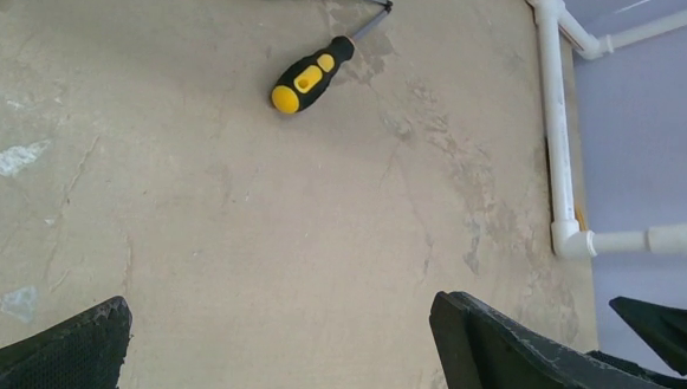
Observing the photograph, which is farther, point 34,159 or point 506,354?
point 34,159

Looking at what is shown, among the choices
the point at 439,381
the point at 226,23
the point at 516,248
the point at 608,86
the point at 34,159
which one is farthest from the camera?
the point at 608,86

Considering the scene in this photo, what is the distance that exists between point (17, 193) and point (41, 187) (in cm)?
1.2

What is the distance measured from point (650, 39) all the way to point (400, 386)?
0.754 meters

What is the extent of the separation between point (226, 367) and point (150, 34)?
207 mm

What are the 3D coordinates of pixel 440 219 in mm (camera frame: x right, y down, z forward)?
(94, 25, 503)

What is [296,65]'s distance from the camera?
14.27 inches

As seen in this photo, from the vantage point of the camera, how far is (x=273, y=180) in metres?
0.357

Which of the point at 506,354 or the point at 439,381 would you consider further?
the point at 439,381

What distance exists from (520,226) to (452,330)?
53.1 centimetres

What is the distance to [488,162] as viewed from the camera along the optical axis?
0.597m

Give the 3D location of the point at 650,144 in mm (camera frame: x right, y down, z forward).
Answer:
(483, -77, 823)

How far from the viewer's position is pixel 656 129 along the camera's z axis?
0.823m

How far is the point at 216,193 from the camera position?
32.1 centimetres

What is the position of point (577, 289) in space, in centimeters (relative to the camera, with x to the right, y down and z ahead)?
(33.3, 13.5, 73.3)

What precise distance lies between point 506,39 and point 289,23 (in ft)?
1.305

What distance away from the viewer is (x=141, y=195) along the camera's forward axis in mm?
283

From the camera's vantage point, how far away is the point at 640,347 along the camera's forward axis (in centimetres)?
76.3

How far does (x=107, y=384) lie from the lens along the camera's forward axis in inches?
4.80

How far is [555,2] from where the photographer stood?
76.0 cm

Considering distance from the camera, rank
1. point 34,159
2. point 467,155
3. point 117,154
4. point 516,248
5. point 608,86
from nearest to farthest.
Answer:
point 34,159 → point 117,154 → point 467,155 → point 516,248 → point 608,86

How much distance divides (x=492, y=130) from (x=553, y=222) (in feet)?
0.552

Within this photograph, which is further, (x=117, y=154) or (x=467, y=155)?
(x=467, y=155)
